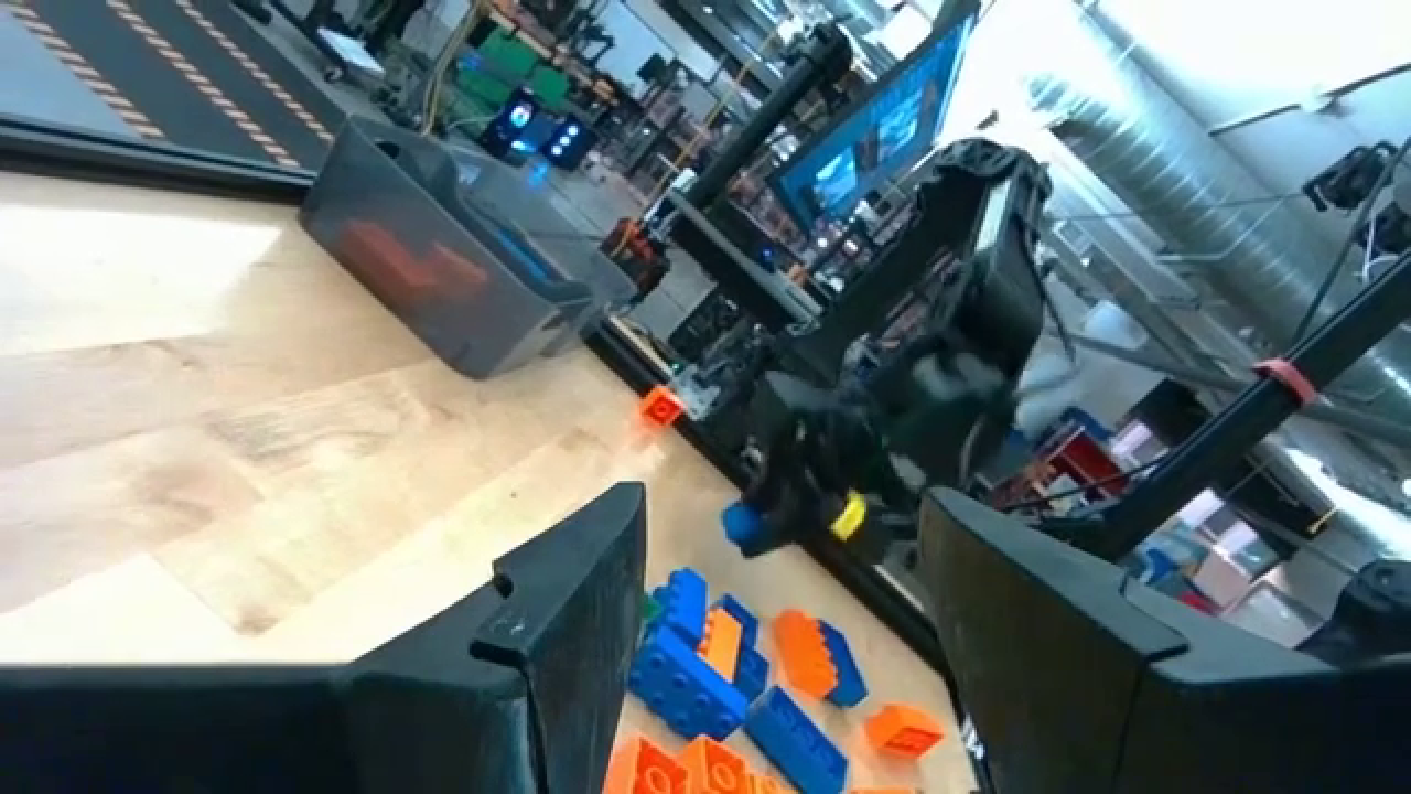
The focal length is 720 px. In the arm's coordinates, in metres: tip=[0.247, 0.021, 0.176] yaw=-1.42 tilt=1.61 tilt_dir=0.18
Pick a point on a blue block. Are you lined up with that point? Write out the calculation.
Blue block: pixel (677, 684)
Going straight down, the gripper lands: below the picture
Error right in the picture ≈ 0.109 m
Error up in the picture ≈ 0.210 m
Picture right, in the arm's axes = (cos(yaw), sin(yaw)) = (cos(-1.42), sin(-1.42)) = (0.150, -0.989)
Picture up, in the arm's axes = (-sin(yaw), cos(yaw)) = (0.989, 0.150)
Move = error right · picture right + error up · picture up = 0.109 · (0.150, -0.989) + 0.210 · (0.989, 0.150) = (0.224, -0.076) m
New position = tip + move = (0.247, 0.021) + (0.224, -0.076) = (0.471, -0.055) m
Distance to move = √(0.224² + (-0.076)²) = 0.237 m
Lined up (within 0.02 m)? 0.237 ≥ 0.02, so no
